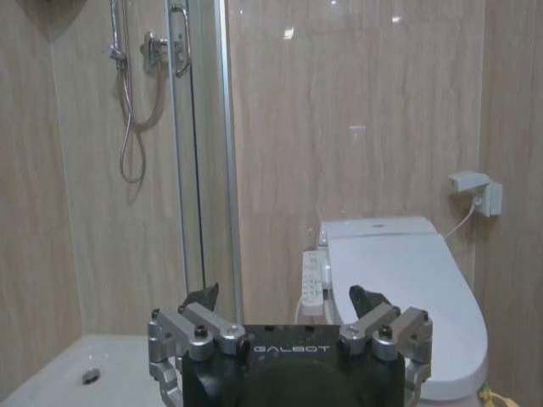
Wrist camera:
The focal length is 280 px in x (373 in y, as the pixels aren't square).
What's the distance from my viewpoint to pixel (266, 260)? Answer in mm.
1306

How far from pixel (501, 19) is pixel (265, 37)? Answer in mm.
921

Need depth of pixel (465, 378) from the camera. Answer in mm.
501

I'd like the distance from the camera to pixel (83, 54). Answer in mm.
1309

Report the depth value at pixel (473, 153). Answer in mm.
1171

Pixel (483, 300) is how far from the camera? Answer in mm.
1126

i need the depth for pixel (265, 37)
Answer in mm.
1237

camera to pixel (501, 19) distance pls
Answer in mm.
1019

